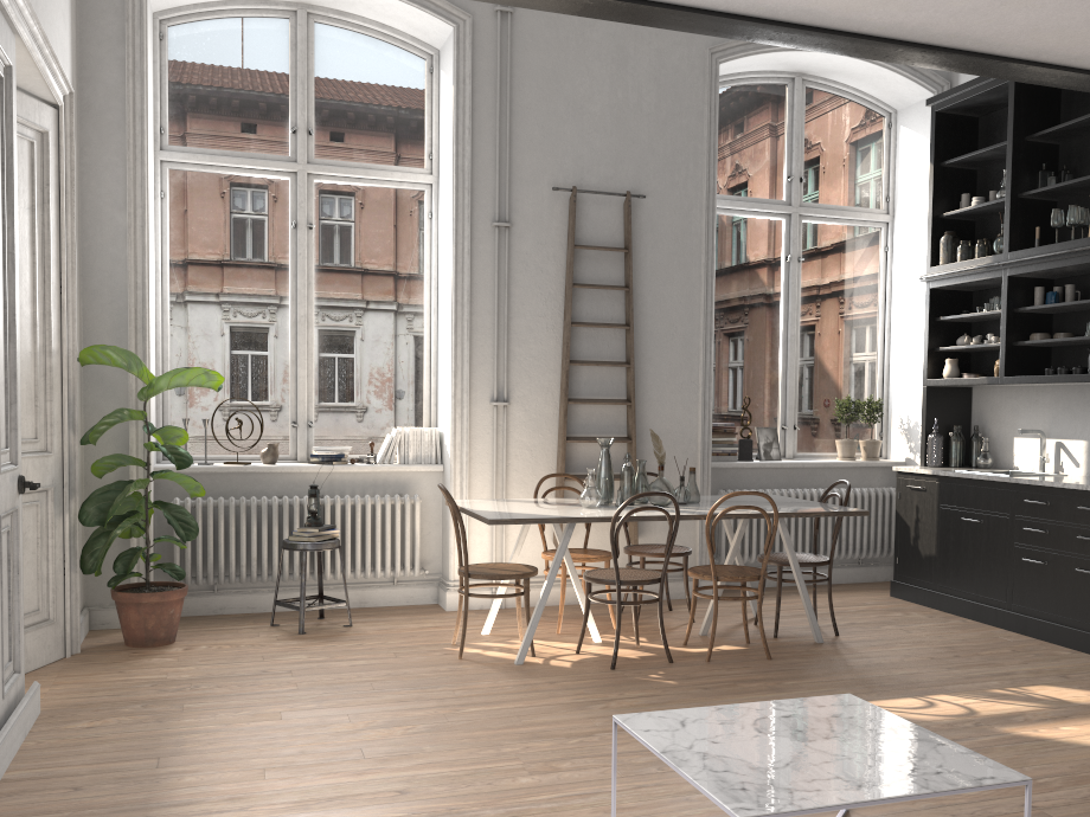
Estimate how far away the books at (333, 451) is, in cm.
686.1
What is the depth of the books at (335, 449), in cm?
688.5
